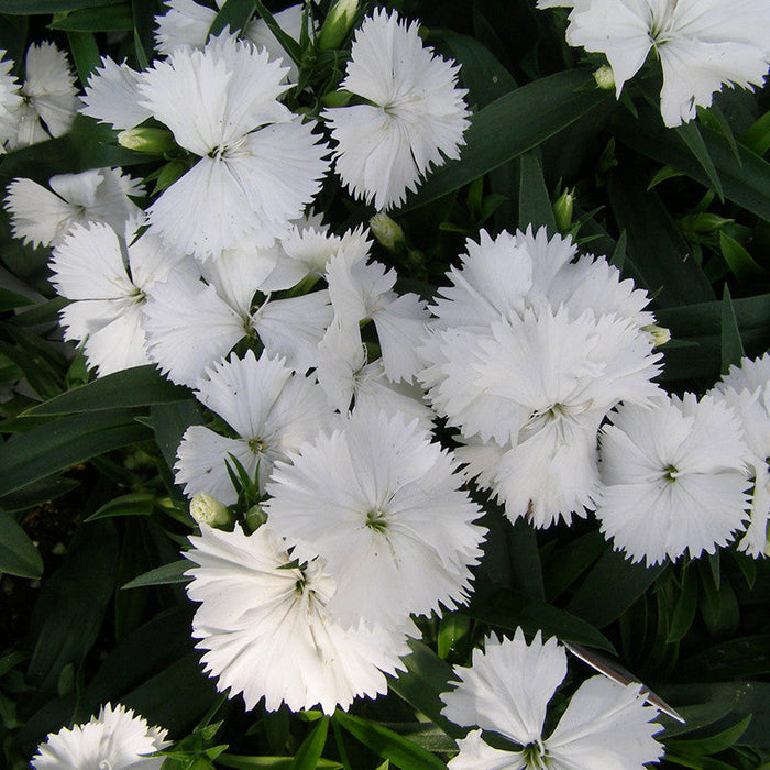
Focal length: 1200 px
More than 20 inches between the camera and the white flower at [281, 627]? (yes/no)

No

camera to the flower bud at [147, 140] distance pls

8.3 inches

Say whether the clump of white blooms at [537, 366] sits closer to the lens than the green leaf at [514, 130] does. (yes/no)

Yes

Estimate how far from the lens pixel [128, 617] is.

10.1 inches

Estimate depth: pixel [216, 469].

8.1 inches

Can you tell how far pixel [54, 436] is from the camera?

9.3 inches

